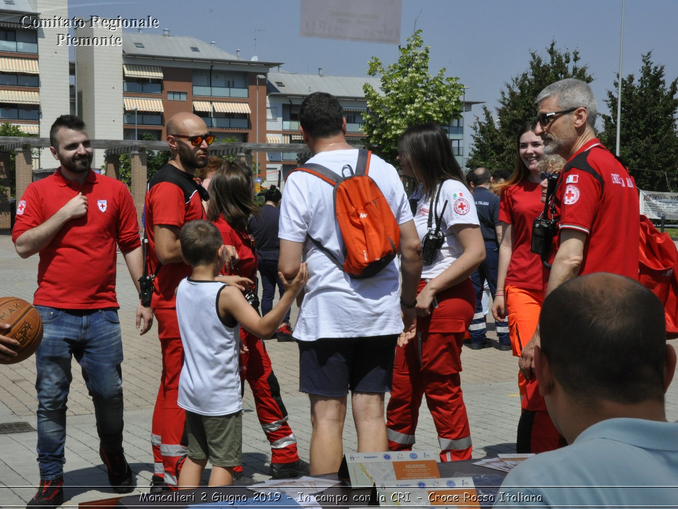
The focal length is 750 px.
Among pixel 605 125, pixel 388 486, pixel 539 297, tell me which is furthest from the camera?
pixel 605 125

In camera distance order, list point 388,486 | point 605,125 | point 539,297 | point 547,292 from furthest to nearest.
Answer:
point 605,125 → point 539,297 → point 547,292 → point 388,486

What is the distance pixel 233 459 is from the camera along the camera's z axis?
3966 mm

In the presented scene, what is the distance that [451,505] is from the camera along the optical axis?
7.53ft

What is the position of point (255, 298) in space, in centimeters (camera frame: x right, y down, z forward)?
(-56, 29, 499)

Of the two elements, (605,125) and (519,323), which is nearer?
(519,323)

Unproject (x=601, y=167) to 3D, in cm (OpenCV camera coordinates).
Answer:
(123, -41, 350)

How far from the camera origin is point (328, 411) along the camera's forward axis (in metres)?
3.90

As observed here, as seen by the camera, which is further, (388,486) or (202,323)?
(202,323)

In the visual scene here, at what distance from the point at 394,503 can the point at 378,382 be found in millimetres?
1632

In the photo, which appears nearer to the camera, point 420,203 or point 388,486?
point 388,486

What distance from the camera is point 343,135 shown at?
4059 millimetres

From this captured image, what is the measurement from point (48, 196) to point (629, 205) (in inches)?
132

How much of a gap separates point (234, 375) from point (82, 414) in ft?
10.8

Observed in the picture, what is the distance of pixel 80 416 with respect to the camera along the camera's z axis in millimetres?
6616

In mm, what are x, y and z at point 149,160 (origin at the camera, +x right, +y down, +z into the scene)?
(-13098, -6468, 51507)

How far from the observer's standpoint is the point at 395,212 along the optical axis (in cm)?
406

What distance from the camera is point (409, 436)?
15.3 ft

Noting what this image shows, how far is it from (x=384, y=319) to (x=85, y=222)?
1.98 m

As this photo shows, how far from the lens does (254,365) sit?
517cm

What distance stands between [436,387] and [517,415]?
2517 mm

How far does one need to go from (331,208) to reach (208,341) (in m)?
0.97

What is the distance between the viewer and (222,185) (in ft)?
17.1
